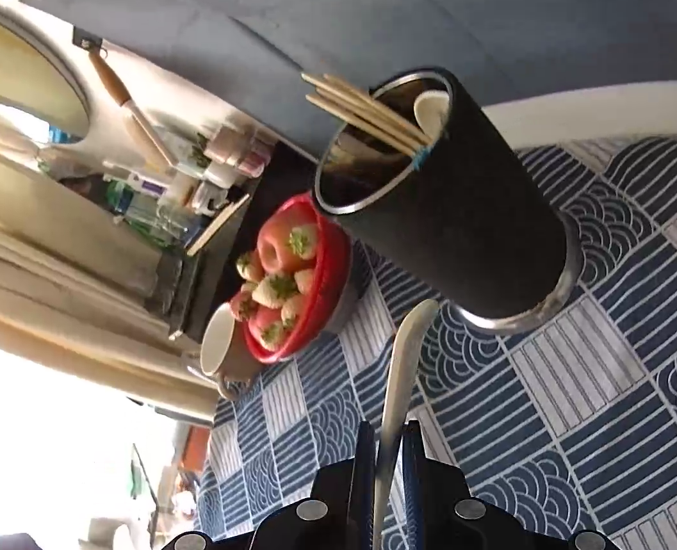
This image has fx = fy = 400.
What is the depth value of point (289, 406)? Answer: approximately 43.4 cm
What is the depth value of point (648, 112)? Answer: approximately 23.9 cm
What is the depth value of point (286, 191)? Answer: approximately 64.4 cm
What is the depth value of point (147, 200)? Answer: approximately 92.3 cm
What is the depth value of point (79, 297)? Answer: approximately 91.6 cm
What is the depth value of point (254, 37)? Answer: approximately 39.4 cm
